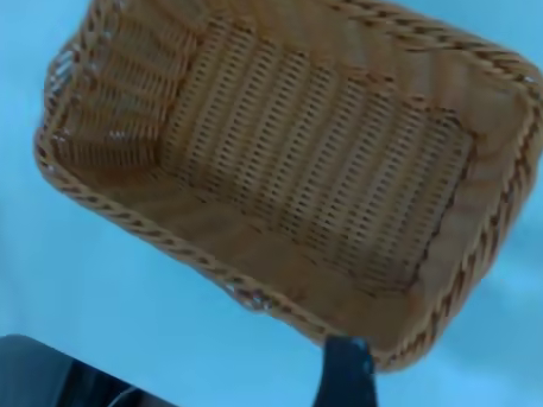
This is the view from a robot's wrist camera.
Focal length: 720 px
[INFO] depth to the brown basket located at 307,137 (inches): 22.3
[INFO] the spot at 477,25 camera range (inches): 21.3
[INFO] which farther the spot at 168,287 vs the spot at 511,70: spot at 168,287
